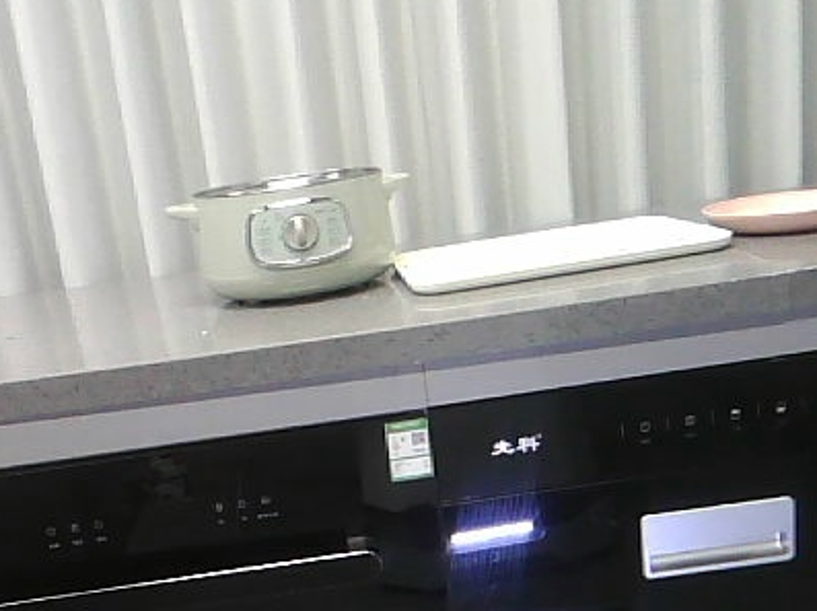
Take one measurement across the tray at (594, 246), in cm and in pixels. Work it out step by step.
Real size: about 38.5 cm
Endpoints: (397, 277), (719, 227)
Apparent size = sqrt((719 - 397)^2 + (277 - 227)^2) = 326 px
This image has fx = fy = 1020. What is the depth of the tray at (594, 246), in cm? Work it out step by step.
Distance from the camera = focal length * real size / apparent size = 1020 * 38.5 / 326 = 120.5 cm
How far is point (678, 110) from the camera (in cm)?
158.1
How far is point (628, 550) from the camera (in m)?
1.086
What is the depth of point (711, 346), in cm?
102.7
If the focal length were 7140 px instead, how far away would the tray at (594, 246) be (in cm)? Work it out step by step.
Distance from the camera = focal length * real size / apparent size = 7140 * 38.5 / 326 = 843.2 cm
